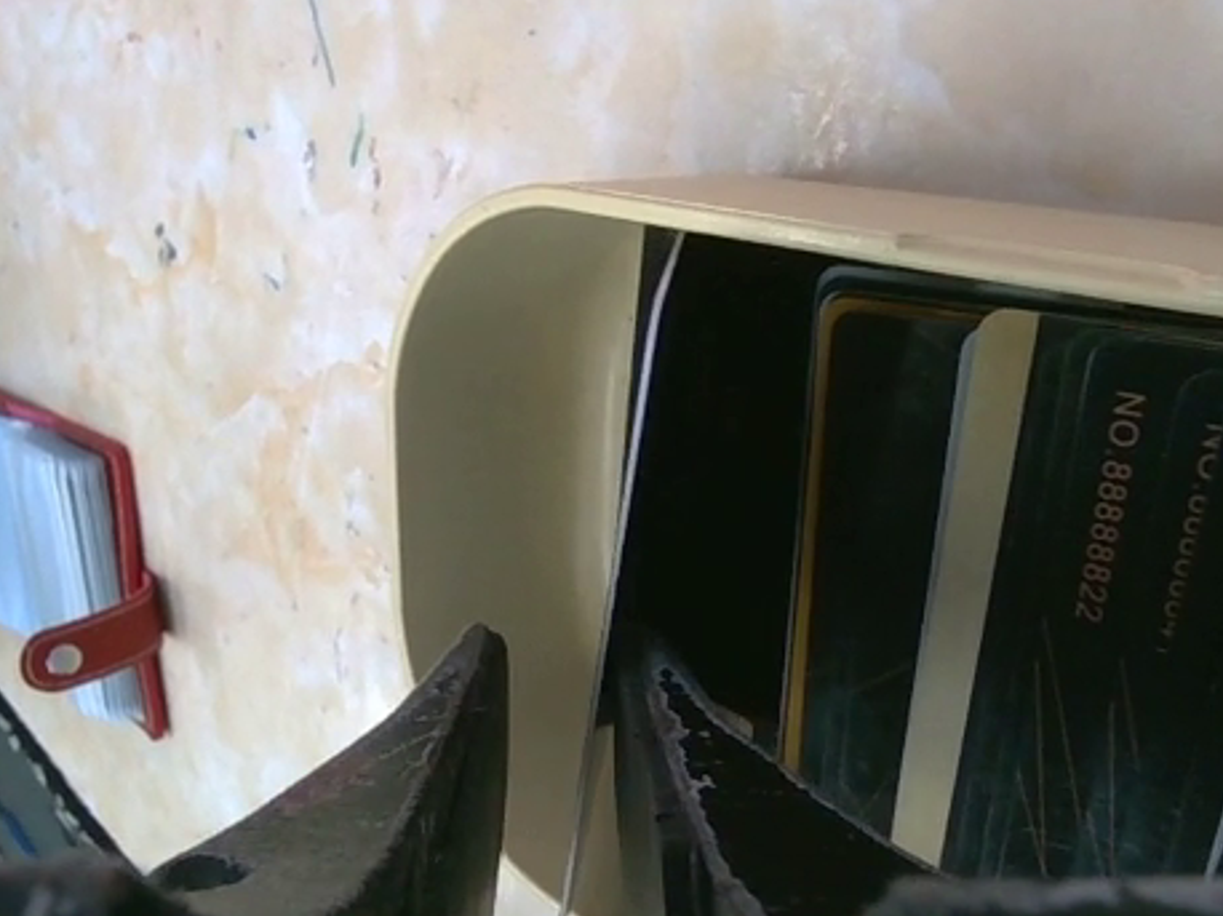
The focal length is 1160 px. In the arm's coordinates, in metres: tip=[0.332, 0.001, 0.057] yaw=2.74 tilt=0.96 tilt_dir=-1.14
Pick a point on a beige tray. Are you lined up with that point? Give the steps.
Beige tray: pixel (498, 401)
Where the gripper would land if it went straight down: (777, 564)
Offset right in the picture: about -0.030 m
Offset up in the picture: about 0.025 m
Picture right, in the arm's axes = (cos(yaw), sin(yaw)) = (cos(2.74), sin(2.74)) = (-0.920, 0.391)
Picture up, in the arm's axes = (-sin(yaw), cos(yaw)) = (-0.391, -0.920)
Move = offset right * picture right + offset up * picture up = -0.030 * (-0.920, 0.391) + 0.025 * (-0.391, -0.920) = (0.018, -0.035) m
Target = tip + move = (0.332, 0.001) + (0.018, -0.035) = (0.350, -0.034) m
Length of the move = sqrt(0.018^2 + (-0.035)^2) = 0.039 m
Lined up (within 0.02 m)? 0.039 >= 0.02, so no
